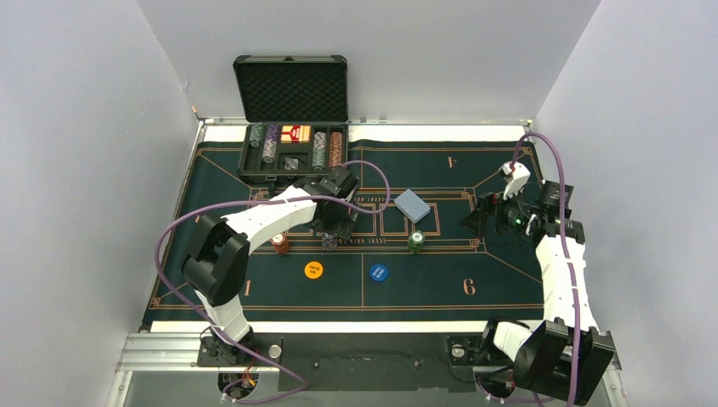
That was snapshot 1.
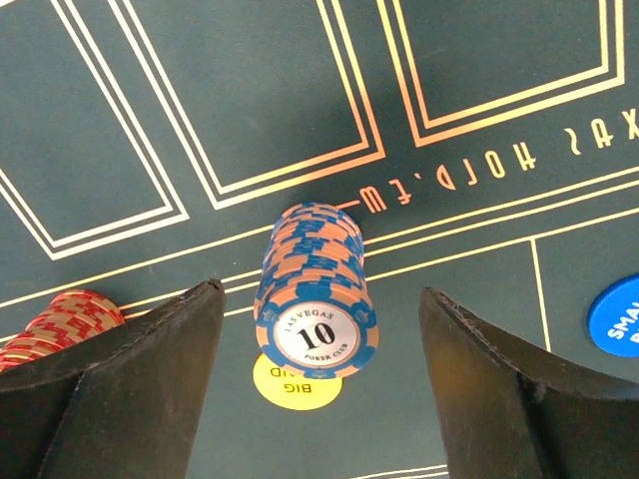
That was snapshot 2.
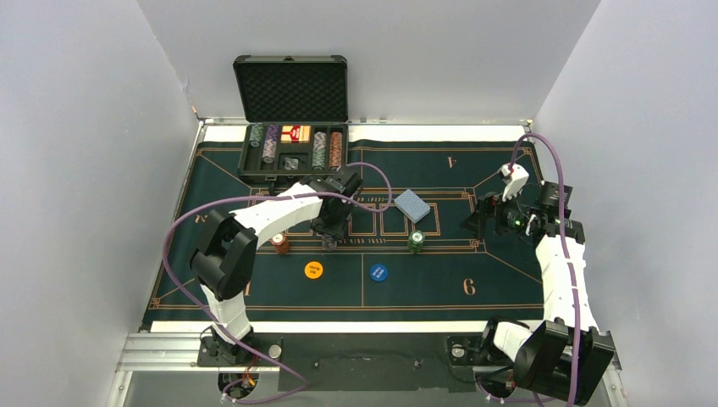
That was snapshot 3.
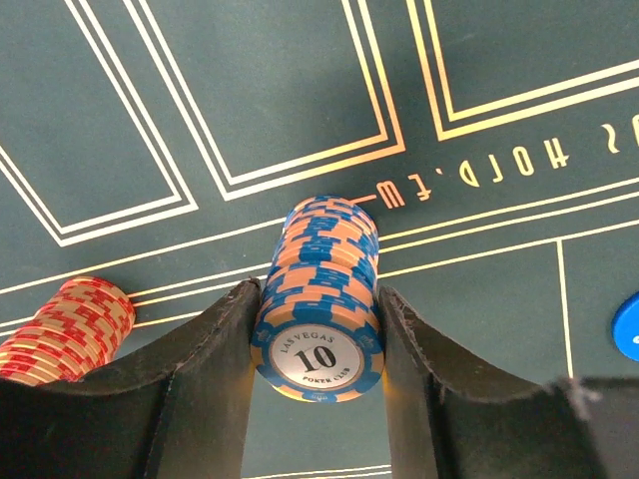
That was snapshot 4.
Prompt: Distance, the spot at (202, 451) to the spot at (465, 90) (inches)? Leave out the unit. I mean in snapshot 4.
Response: 5.4

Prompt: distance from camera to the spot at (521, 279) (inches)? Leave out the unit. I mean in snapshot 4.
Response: 7.4

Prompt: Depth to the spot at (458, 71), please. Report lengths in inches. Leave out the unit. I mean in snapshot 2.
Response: 6.2

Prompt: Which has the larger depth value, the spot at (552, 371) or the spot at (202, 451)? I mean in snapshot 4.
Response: spot at (552, 371)

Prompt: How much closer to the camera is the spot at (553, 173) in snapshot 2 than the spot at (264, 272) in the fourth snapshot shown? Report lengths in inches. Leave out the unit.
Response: 1.3

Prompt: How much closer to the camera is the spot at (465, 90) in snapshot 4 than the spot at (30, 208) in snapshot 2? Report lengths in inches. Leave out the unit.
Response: 2.1

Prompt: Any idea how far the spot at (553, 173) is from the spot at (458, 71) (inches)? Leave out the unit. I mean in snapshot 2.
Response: 2.3

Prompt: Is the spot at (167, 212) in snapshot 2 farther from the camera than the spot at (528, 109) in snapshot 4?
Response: yes

